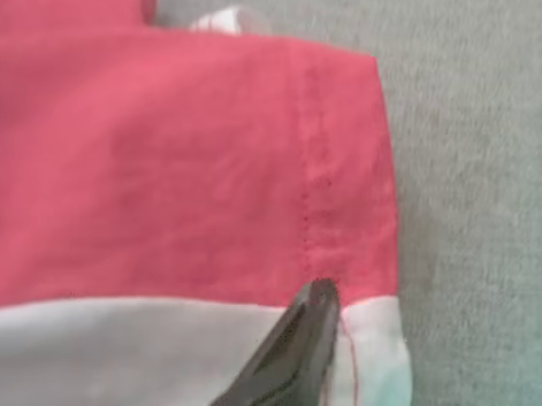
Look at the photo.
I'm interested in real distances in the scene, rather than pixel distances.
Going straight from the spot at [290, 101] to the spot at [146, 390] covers 6 centimeters.
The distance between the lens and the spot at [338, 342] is 11 centimeters.
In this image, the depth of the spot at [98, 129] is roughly 12 centimeters.
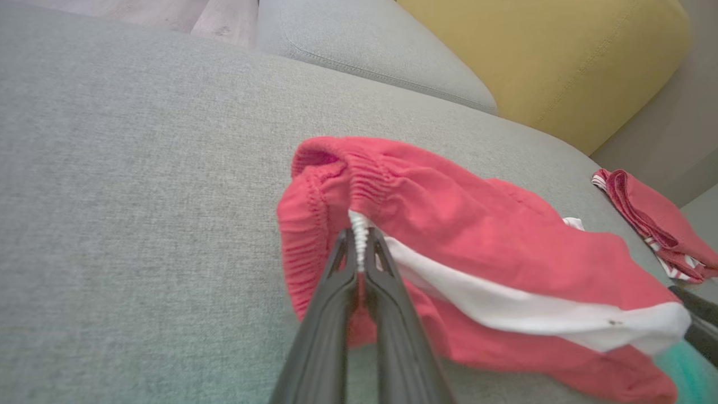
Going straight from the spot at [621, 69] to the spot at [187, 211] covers 84 centimeters.
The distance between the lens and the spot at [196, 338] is 10 centimeters.
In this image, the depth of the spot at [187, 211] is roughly 14 centimeters.
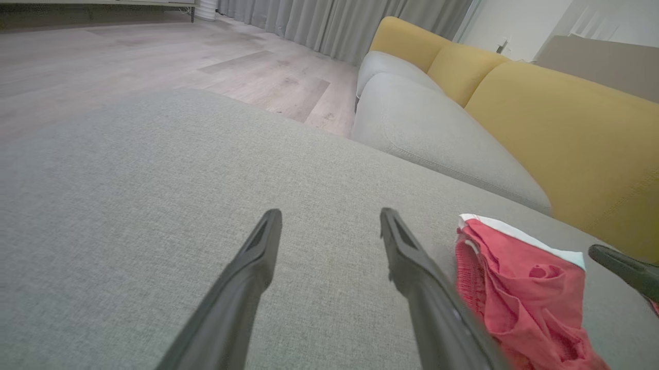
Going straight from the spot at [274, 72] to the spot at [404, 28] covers 143 centimeters.
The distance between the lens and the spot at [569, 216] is 69 centimeters.
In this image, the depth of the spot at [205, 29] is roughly 236 centimeters.
